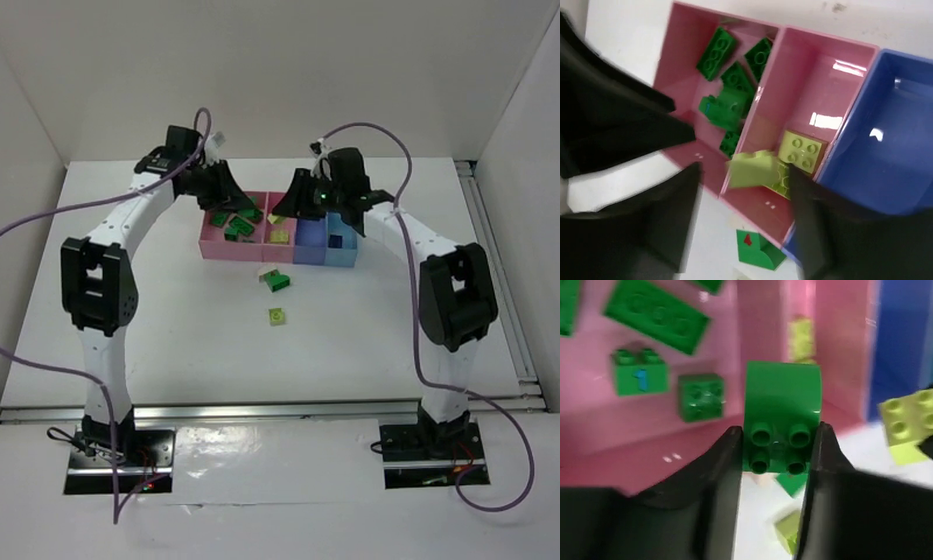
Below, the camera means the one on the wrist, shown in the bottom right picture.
Please identify which of the dark green brick at [781, 416] and the large pink tray at [580, 420] is nearest the camera. Answer in JSON. Answer: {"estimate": "dark green brick"}
The dark green brick at [781, 416] length? Give it in inches. Answer in JSON. Answer: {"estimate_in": 1.9}
Am I right that the dark green brick at [781, 416] is wider than 2 in? Answer in JSON. Answer: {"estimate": false}
